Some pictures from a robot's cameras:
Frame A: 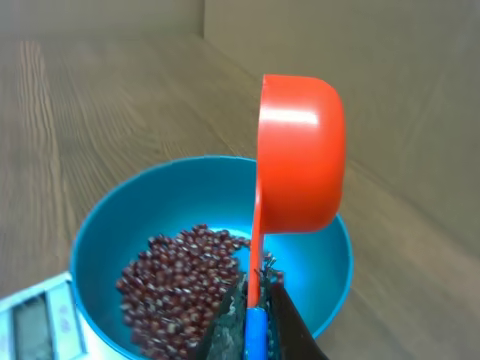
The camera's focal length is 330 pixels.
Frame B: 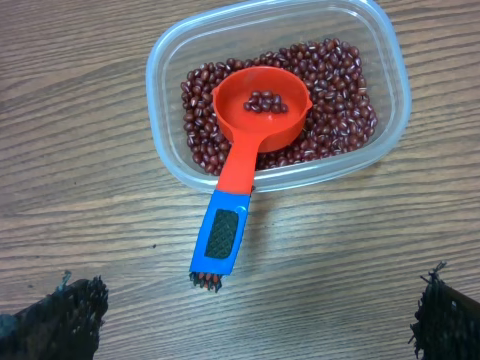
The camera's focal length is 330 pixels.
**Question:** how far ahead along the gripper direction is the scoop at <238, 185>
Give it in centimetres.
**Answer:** 9.2

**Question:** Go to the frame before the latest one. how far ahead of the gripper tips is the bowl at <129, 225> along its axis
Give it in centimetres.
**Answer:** 12.8

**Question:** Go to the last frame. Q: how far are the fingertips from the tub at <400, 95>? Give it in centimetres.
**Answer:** 15.3

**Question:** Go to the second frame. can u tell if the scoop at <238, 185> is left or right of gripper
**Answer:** left

